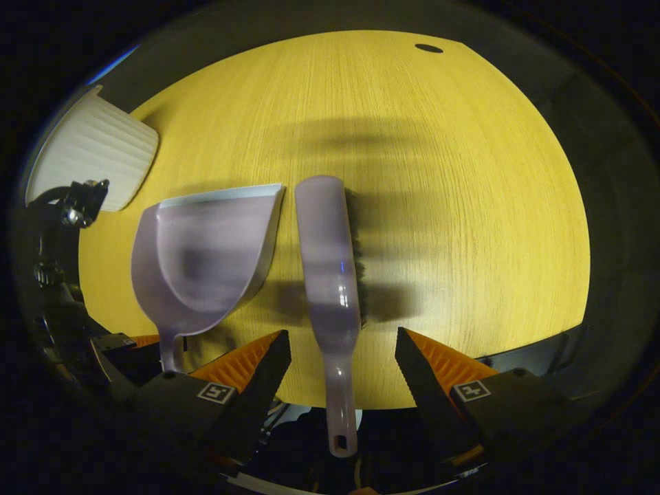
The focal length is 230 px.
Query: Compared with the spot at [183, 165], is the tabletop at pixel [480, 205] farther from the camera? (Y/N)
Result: N.
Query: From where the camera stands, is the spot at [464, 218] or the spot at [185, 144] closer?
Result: The spot at [464, 218] is nearer the lens.
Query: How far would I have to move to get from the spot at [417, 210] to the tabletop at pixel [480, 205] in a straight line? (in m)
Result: approx 0.067 m
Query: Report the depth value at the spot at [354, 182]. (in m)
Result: The camera is 0.200 m from the spot at [354, 182].
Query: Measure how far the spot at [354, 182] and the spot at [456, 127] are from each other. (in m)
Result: Approximately 0.149 m.
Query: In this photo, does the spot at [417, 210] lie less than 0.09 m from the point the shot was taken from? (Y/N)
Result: N.
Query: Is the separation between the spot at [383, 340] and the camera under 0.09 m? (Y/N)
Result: N.
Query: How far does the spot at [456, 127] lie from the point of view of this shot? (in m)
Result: It's about 0.193 m away.
